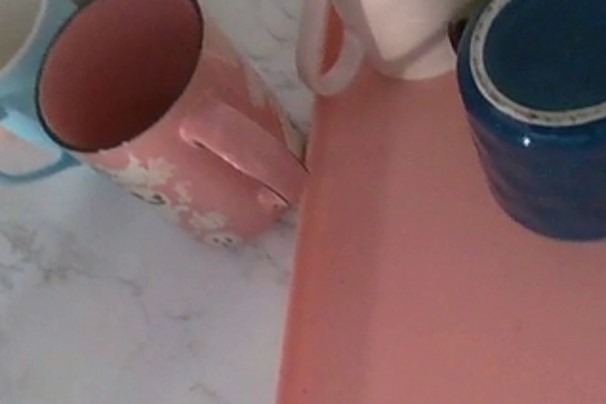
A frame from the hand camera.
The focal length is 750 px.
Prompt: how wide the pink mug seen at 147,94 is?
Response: About 3.1 inches.

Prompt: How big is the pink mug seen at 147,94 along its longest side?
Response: About 5.4 inches.

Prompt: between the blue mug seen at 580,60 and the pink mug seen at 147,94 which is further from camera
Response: The pink mug.

